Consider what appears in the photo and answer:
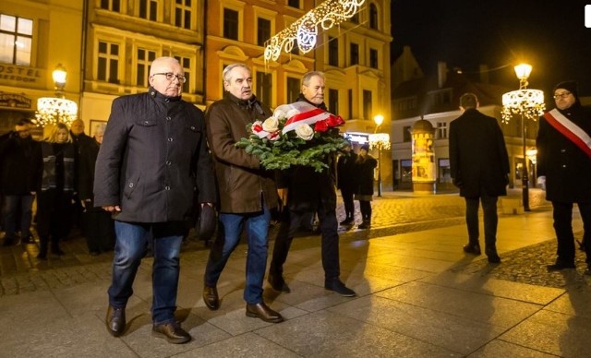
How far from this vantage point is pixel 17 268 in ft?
17.6

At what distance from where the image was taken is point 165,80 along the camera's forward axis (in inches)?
113

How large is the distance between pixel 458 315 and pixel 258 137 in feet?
6.79

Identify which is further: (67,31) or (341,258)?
(67,31)

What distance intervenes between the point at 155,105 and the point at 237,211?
3.17ft

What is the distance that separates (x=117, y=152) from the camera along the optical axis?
2.71 metres

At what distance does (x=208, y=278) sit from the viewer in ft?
11.4

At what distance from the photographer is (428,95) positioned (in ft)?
150

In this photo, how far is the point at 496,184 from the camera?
17.1 ft

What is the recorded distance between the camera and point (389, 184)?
32.7m

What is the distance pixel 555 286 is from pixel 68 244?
7.48 meters

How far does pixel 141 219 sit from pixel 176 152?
0.51 meters

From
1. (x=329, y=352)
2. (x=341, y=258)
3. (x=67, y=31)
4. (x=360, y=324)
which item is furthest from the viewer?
(x=67, y=31)

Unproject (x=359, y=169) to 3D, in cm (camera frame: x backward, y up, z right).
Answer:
(-1017, 24, 160)

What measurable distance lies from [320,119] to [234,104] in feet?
2.33

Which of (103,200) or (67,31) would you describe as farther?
(67,31)

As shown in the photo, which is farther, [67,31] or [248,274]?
[67,31]

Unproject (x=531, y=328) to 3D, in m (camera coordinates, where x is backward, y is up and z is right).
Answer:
(-2.87, -1.05, 1.66)

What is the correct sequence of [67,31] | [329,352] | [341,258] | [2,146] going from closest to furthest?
[329,352], [341,258], [2,146], [67,31]

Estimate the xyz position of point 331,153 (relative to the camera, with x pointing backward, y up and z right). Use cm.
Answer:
(-330, 20, 29)

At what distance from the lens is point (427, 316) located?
124 inches

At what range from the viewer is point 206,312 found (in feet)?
11.1

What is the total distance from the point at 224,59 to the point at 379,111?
12879 mm
